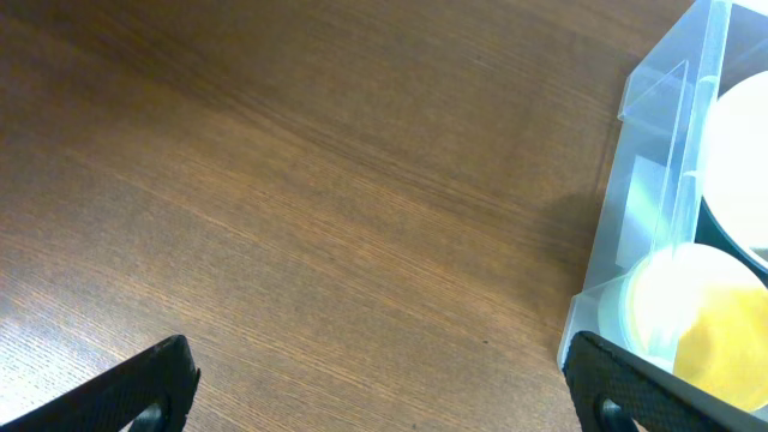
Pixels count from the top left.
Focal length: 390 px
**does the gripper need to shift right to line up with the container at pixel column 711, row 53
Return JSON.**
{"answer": true}

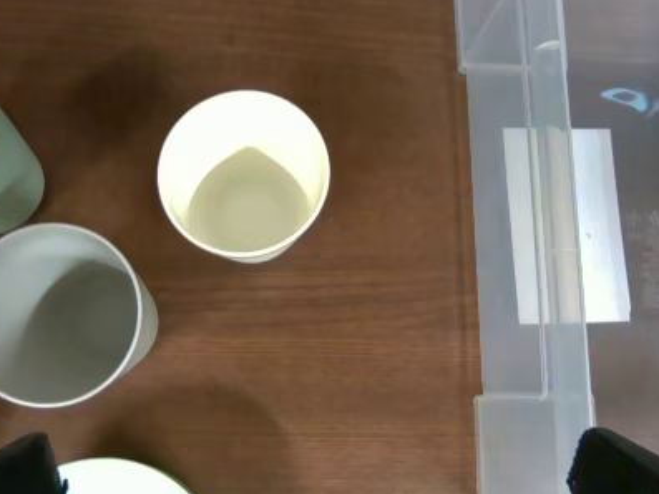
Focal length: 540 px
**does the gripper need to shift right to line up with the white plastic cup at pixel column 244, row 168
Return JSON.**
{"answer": false}

